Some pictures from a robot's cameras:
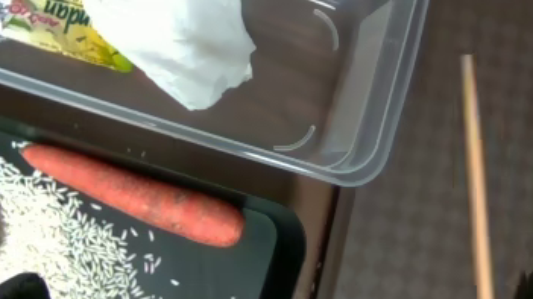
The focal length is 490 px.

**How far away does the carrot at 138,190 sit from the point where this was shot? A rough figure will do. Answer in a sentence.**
The carrot at 138,190 appears at a camera distance of 29 centimetres.

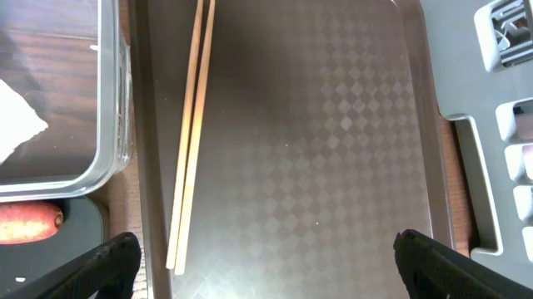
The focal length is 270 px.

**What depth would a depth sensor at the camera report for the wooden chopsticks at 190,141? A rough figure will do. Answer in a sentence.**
The distance from the camera to the wooden chopsticks at 190,141 is 23 centimetres.

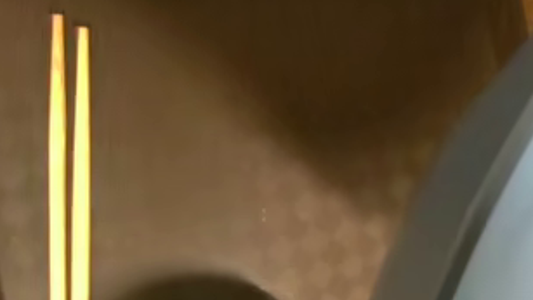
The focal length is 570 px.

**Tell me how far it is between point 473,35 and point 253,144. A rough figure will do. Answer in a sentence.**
Measured point to point, point 473,35 and point 253,144 are 14 centimetres apart.

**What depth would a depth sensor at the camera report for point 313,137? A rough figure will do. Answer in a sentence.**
As far as I can tell, point 313,137 is 30 centimetres from the camera.

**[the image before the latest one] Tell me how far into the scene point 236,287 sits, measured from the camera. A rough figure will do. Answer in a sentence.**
Point 236,287 lies at roughly 23 centimetres from the camera.

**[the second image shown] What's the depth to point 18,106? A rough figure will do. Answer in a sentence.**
The distance from the camera to point 18,106 comes out to 19 centimetres.

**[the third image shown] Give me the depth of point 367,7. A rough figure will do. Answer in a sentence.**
Measured from the camera, point 367,7 is 31 centimetres away.

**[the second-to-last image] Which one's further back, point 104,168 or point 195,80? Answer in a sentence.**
Between point 104,168 and point 195,80, the one lying at greater depth is point 195,80.

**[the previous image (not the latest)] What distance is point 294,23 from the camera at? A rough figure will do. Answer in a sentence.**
From where the picture was taken, point 294,23 is about 27 centimetres away.

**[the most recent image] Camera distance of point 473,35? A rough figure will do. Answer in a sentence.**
The estimated depth of point 473,35 from the camera is 32 centimetres.

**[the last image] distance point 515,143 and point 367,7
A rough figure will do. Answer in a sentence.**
Going straight from point 515,143 to point 367,7 covers 26 centimetres.

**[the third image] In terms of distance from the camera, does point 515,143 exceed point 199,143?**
no

